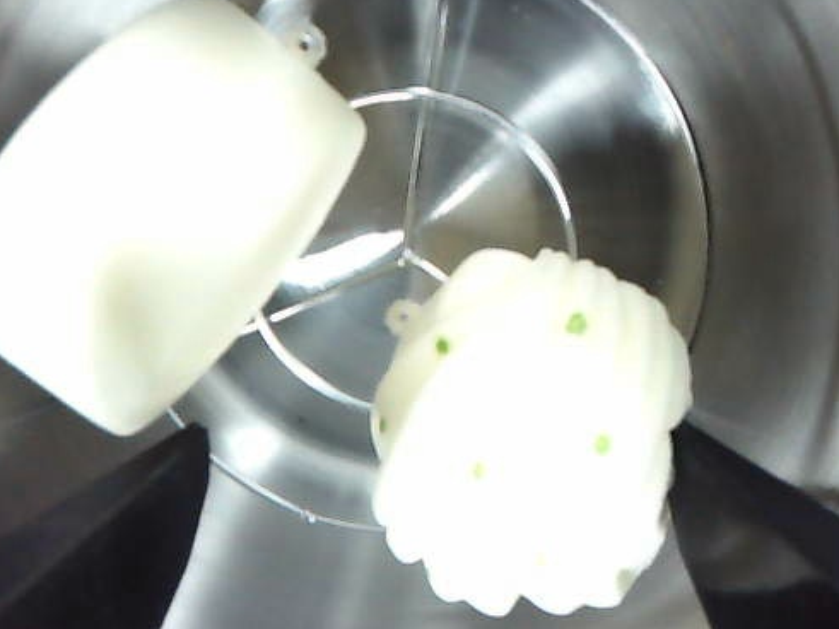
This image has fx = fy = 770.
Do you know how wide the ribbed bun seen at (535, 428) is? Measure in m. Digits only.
0.046
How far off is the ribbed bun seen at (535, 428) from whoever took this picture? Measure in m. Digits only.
0.109
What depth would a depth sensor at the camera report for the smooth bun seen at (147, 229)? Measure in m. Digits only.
0.097
